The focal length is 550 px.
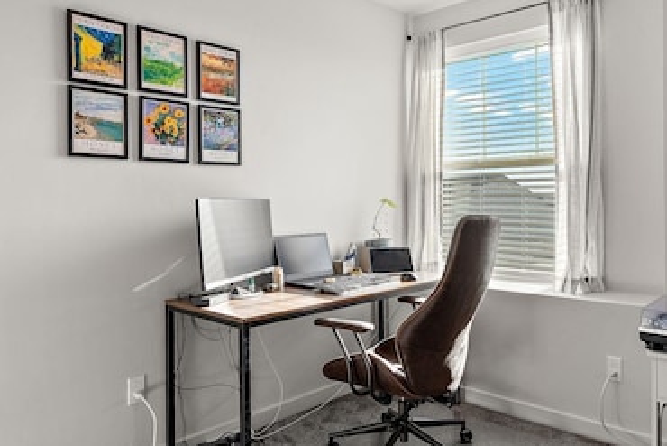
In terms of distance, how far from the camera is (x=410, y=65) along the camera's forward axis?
3913 mm

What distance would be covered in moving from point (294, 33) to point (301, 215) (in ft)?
3.51

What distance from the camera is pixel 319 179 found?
3440mm

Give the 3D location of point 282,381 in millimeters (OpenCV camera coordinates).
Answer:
(-277, 903, 3256)

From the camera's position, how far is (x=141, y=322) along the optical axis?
2709mm

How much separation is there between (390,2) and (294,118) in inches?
46.2

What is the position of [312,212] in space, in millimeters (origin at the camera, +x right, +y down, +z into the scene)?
(-112, -69, 3412)

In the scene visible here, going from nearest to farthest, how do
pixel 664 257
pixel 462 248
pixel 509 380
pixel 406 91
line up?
1. pixel 462 248
2. pixel 664 257
3. pixel 509 380
4. pixel 406 91

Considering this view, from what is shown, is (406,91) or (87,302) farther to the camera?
(406,91)

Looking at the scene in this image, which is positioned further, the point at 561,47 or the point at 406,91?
the point at 406,91

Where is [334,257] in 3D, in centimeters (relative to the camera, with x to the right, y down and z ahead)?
(2, 21, 354)

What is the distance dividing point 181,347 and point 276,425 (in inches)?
29.5

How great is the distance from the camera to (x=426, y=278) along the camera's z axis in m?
3.24

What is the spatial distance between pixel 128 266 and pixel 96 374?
48 centimetres

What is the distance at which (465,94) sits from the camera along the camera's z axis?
12.0 ft

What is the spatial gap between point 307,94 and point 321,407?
188cm

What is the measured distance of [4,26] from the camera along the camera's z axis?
2.30 metres

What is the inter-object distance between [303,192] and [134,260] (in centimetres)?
106

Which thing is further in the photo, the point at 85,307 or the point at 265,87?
the point at 265,87

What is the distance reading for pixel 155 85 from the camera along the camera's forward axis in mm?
2698

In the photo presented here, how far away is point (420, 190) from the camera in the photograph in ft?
12.6

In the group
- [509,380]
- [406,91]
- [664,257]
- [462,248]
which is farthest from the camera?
[406,91]

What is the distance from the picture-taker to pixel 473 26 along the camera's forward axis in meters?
3.57
